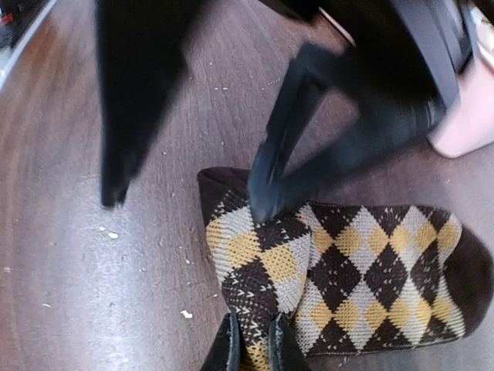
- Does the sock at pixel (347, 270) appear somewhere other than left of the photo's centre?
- yes
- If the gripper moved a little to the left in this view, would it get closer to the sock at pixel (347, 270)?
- no
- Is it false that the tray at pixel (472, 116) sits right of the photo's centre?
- no
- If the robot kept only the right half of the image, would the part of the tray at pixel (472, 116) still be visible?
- yes
